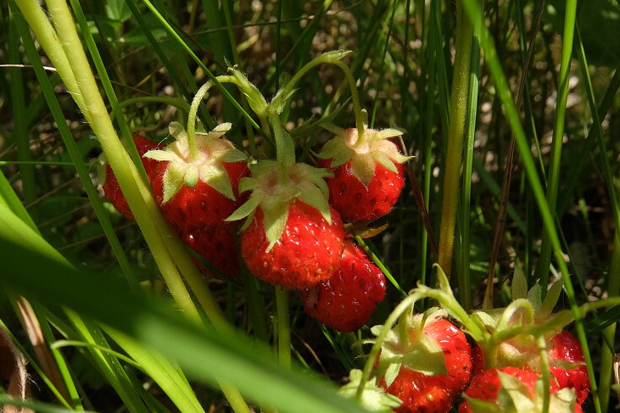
the curved stem at (194,117) depth (from camera) (mm) ... 133
point (177,179) depth (from camera) (mm) ... 138
point (98,305) depth (from camera) (mm) ... 90
the thin green stem at (455,133) depth (from camera) (mm) ... 140
the strawberry cluster at (277,206) depth (from camera) (mm) ... 134
